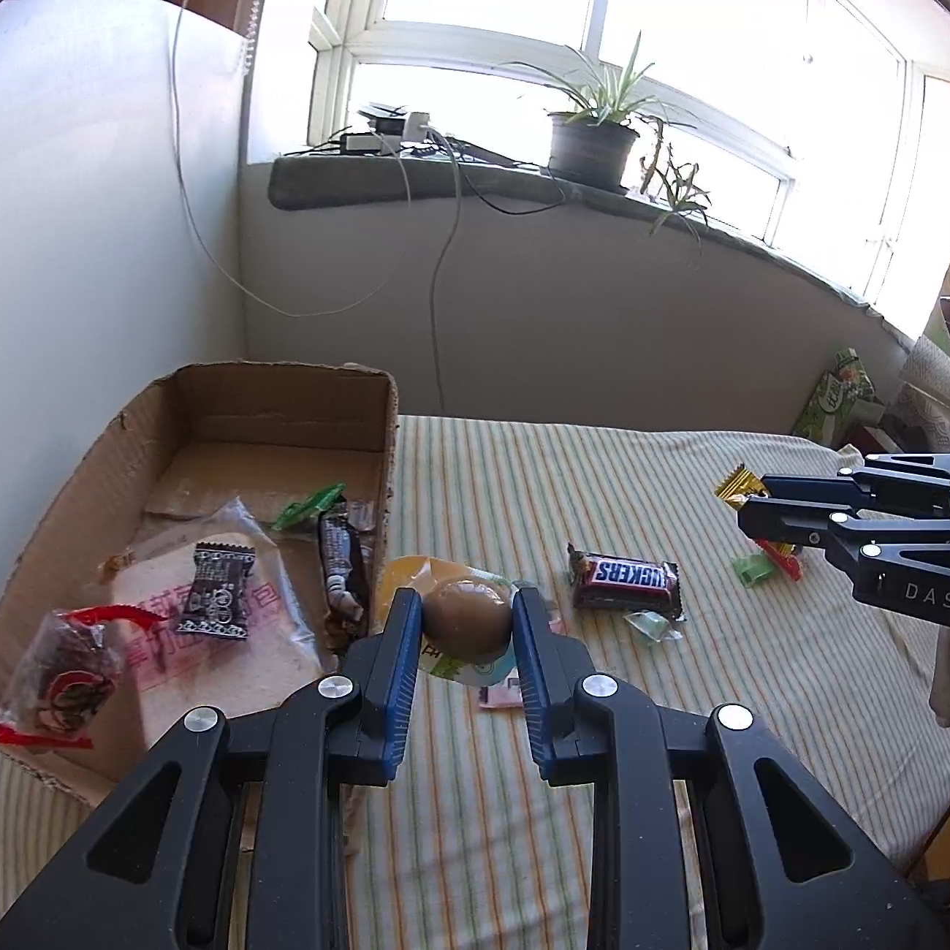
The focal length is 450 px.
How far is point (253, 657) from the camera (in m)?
0.147
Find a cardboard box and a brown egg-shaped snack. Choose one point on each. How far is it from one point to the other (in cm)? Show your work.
Cardboard box: at (266, 433), depth ≈ 29.0 cm
Brown egg-shaped snack: at (465, 612), depth ≈ 11.6 cm
Difference across the image ≈ 15.6 cm
Depth difference = 29.0 - 11.6 = 17.4 cm
Straight-line distance = sqrt(difference across the image^2 + depth difference^2) = sqrt(15.6^2 + 17.4^2) = 23.4 cm
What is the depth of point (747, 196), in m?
1.148
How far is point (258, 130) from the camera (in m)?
0.438
